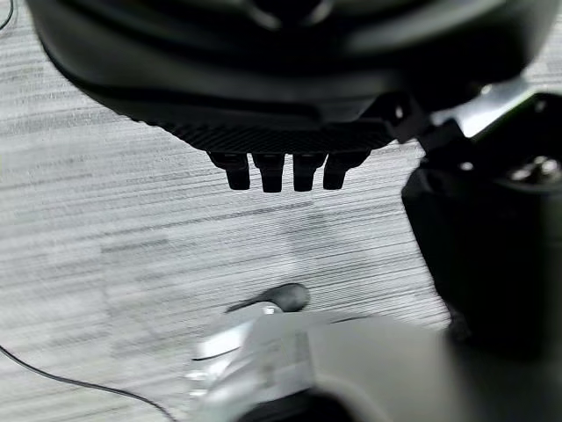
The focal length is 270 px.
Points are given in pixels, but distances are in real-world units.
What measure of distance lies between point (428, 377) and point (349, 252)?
55.0 centimetres

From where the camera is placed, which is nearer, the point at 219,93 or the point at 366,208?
the point at 219,93

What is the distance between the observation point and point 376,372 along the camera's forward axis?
0.133m

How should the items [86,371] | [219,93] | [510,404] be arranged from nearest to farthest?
[219,93] < [510,404] < [86,371]

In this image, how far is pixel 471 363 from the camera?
9.0cm

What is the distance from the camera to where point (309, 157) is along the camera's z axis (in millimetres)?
123

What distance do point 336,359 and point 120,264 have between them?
1.923 feet

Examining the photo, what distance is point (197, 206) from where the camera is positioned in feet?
2.032

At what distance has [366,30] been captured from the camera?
3.9 centimetres

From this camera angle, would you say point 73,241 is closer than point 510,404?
No

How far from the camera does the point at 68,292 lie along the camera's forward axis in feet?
1.857

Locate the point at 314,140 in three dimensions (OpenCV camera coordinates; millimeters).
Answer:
(5, -19, 63)

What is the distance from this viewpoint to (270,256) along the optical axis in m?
0.623

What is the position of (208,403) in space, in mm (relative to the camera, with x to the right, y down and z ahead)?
(-56, 118, 175)

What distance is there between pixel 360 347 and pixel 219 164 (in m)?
0.130

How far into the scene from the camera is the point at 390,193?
68.1 cm

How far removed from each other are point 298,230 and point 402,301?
30.2 centimetres

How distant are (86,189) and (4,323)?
319 mm

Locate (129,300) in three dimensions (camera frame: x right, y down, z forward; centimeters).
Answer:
(-35.4, 16.8, 57.7)

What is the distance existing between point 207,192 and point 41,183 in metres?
0.354

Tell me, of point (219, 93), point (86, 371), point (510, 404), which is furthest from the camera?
point (86, 371)

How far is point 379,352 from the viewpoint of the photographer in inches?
5.63
